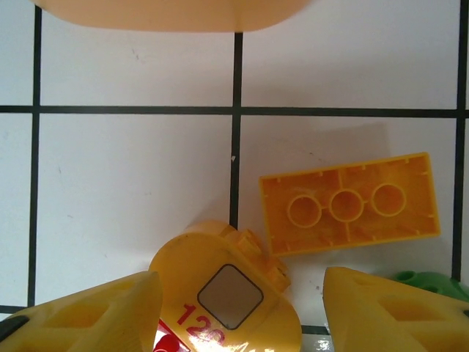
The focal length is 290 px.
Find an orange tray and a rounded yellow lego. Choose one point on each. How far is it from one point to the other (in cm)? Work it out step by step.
Orange tray: at (169, 11), depth ≈ 11.0 cm
Rounded yellow lego: at (223, 293), depth ≈ 10.3 cm
Difference in the image plane ≈ 10.7 cm
Depth difference = 11.0 - 10.3 = 0.7 cm
Total distance = √(difference in the image plane² + depth difference²) = √(10.7² + 0.7²) = 10.7 cm
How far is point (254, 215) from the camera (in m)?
0.134
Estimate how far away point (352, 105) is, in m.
0.130
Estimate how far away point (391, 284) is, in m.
0.075
